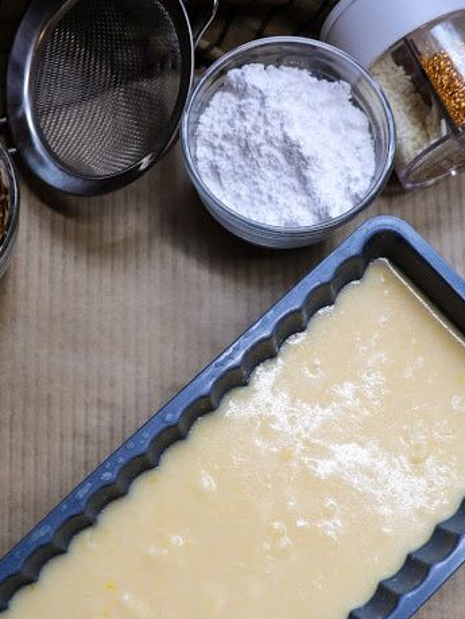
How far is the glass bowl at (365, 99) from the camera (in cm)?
48.8
